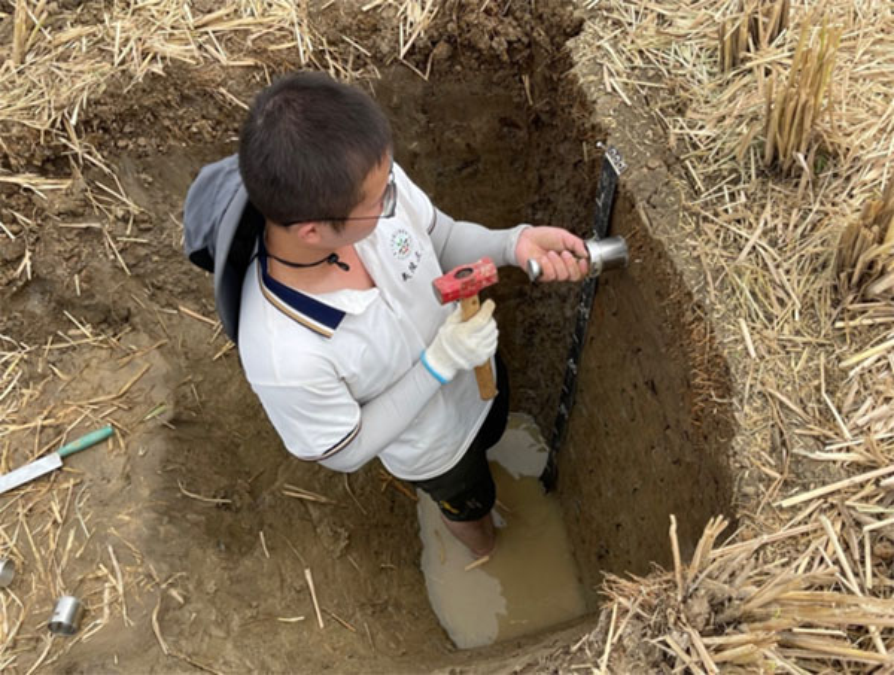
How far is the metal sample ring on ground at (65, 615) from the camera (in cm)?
224.2
